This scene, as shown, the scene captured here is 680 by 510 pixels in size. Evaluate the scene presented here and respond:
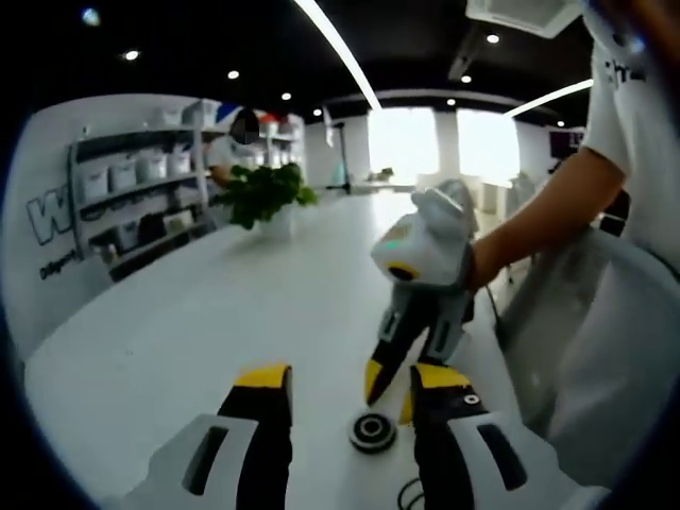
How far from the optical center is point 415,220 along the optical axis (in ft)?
0.559

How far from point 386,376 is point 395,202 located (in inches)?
52.88

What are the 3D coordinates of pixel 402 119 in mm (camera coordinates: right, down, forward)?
(1258, -3214, 4320)

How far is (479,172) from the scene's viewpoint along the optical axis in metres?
4.265

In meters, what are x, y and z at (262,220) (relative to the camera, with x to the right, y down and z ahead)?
(-0.287, -0.139, 0.730)

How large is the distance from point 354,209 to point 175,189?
240.6cm

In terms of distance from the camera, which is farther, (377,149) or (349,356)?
(377,149)

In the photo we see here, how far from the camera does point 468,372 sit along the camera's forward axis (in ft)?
0.706

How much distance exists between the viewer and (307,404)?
20.3cm

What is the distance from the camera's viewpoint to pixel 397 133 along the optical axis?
175.62 inches

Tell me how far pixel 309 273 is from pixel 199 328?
0.894ft

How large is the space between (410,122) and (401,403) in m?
5.427

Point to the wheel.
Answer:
[372,431]

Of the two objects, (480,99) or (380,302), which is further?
(480,99)

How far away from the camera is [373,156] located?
4.773 metres

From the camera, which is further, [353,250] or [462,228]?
[353,250]

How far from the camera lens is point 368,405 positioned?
7.71 inches

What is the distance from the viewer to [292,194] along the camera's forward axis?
2.397 feet
